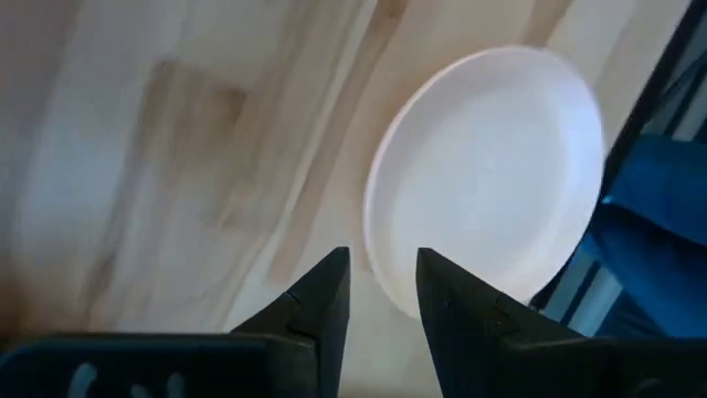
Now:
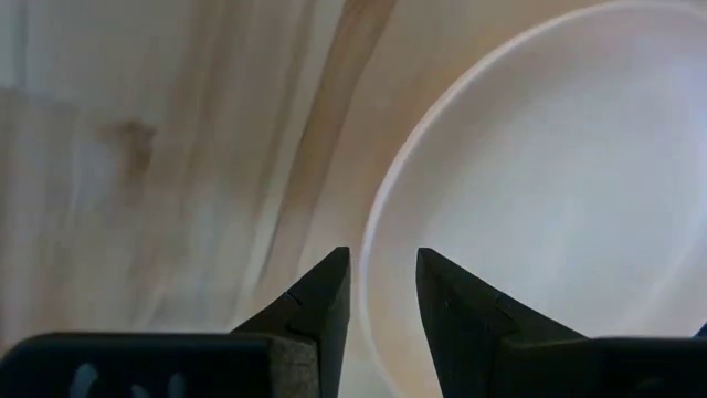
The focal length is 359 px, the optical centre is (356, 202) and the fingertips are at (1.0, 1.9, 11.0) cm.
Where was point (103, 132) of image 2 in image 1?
[216, 94]
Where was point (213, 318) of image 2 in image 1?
[263, 231]
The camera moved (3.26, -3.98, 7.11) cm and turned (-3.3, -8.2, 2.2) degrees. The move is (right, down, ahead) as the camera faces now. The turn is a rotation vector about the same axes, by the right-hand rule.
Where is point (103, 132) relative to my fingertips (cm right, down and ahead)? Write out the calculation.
Match in image 1: (216, 94)
Lens distortion: small
Without the rotation = (216, 94) rotated by (3.3, 8.2, -2.2) degrees = (266, 81)
Disparity in x = 266 - 103 = 163 px
Pixels from centre = 266 - 356 = -90 px
Depth = (focal length · move right - pixels from centre · move ahead) / disparity = (359 · 3.26 - (-90) · 7.11) / 163 = (1170.34 - (-639.9)) / 163 = 1810.24 / 163 = 11.1 cm
Right of the camera = (x - centre x) · depth / focal length = (103 - 356) · 11.1 / 359 = -7.8 cm
Down from the camera = (y - centre y) · depth / focal length = (132 - 202) · 11.1 / 359 = -2.2 cm
Offset = (right, down, depth) - fingertips = (-7.8, -2.2, 11.1) - (1.0, 1.9, 11.0) = (-8.8, -4.1, 0.1) cm
Is that point where the fingertips would close? no
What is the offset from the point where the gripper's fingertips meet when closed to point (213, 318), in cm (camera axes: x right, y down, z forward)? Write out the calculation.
Match in image 1: (263, 231)
Lens distortion: small
Without the rotation = (263, 231) rotated by (3.3, 8.2, -2.2) degrees = (317, 212)
Disparity in y = 212 - 318 = -106 px
Pixels from centre = 212 - 202 = 10 px
Depth = (focal length · move down - pixels from centre · move ahead) / disparity = (359 · (-3.98) - 10 · 7.11) / (-106) = (-1428.82 - 71.1) / (-106) = -1499.92 / (-106) = 14.2 cm
Right of the camera = (x - centre x) · depth / focal length = (213 - 356) · 14.2 / 359 = -5.7 cm
Down from the camera = (y - centre y) · depth / focal length = (318 - 202) · 14.2 / 359 = 4.6 cm
Offset = (right, down, depth) - fingertips = (-5.7, 4.6, 14.2) - (1.0, 1.9, 11.0) = (-6.7, 2.7, 3.2) cm
Is that point where the fingertips would close? no
